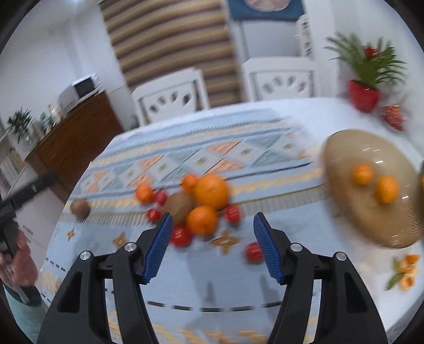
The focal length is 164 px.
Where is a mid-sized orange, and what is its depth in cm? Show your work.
Location: (202, 219)
Opposite edges: (192, 232), (214, 209)
Apparent span = sqrt((214 - 192)^2 + (232 - 209)^2) = 32 px
Physical span: about 4.6 cm
Distance from the camera = focal length * physical span / apparent span = 164 * 4.6 / 32 = 23.6 cm
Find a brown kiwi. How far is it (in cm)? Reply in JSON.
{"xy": [179, 205], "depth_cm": 24.1}
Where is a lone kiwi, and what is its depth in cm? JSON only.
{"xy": [80, 208], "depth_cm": 30.3}
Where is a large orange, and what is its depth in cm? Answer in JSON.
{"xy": [211, 192], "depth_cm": 24.1}
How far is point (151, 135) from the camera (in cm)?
54.6
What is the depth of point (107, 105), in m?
1.471
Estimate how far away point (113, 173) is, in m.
0.426
